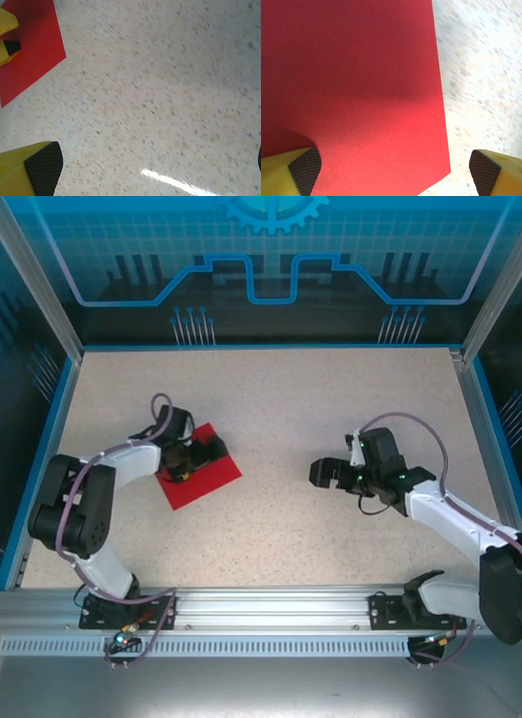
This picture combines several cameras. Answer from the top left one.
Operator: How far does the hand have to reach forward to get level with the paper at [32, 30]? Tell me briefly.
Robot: The approach-axis offset between the TCP and the paper at [32, 30] is 10.0 inches.
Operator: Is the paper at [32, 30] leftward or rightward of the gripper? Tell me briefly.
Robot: For alignment with the paper at [32, 30], the direction of travel is left.
